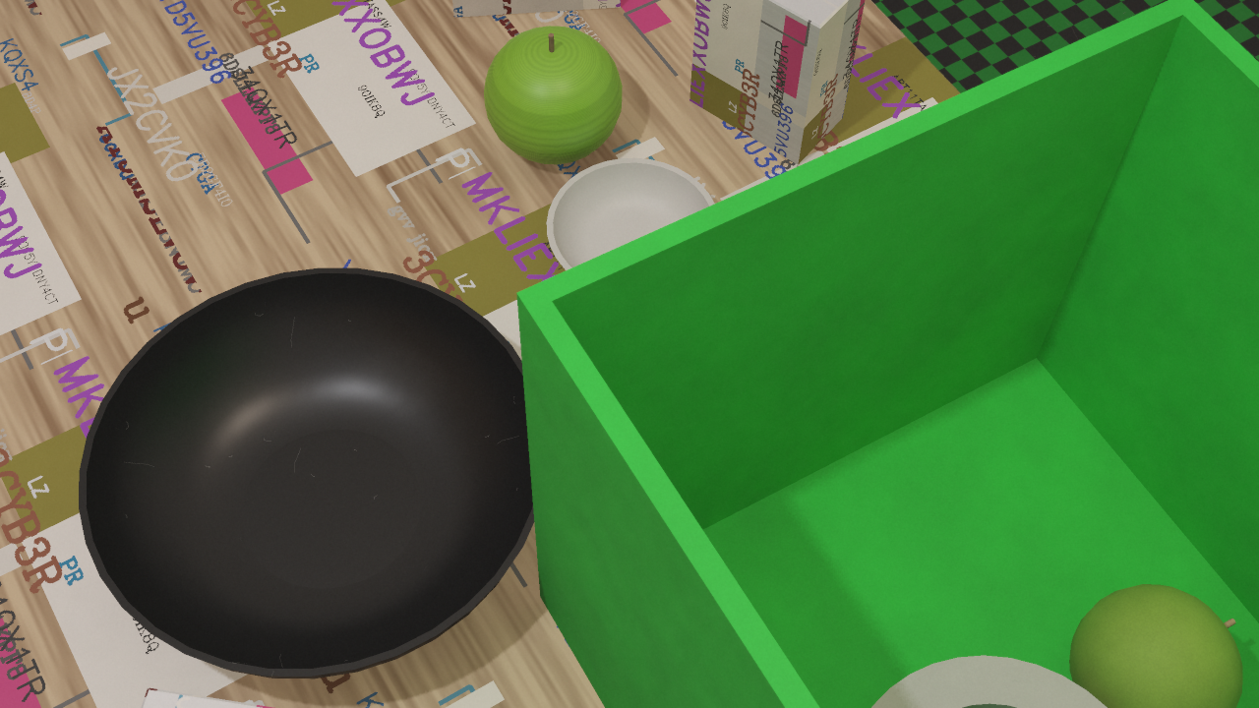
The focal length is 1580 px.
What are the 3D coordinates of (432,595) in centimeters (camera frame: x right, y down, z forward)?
(-8.0, 9.8, 64.5)

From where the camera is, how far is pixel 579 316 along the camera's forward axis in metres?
0.487

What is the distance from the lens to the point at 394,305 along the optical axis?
694 millimetres

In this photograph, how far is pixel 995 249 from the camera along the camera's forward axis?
0.609 meters

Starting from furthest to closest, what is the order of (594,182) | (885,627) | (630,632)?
(594,182) → (885,627) → (630,632)

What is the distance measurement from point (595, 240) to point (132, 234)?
22.2 cm

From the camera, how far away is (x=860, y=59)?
82.6 centimetres

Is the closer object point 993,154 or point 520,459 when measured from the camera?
point 993,154

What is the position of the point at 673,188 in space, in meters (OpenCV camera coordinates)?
(0.021, -0.079, 0.760)

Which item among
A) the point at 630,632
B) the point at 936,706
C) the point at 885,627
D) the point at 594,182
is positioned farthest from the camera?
the point at 594,182

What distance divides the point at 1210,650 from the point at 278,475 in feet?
1.255

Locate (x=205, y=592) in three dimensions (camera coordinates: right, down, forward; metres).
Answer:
(-0.173, 0.097, 0.645)

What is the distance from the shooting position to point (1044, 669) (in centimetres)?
59.1

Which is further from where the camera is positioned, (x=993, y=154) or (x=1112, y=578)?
(x=1112, y=578)

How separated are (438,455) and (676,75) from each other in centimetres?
25.3

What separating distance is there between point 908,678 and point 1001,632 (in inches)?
3.12

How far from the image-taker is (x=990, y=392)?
2.338 ft

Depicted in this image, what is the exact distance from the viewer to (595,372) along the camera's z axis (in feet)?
1.506

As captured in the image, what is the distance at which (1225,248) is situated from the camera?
573 mm

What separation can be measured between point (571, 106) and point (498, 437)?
0.166 metres

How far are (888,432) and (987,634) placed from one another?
10.0 cm

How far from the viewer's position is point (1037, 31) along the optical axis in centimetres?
191.6

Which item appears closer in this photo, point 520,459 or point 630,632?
point 630,632
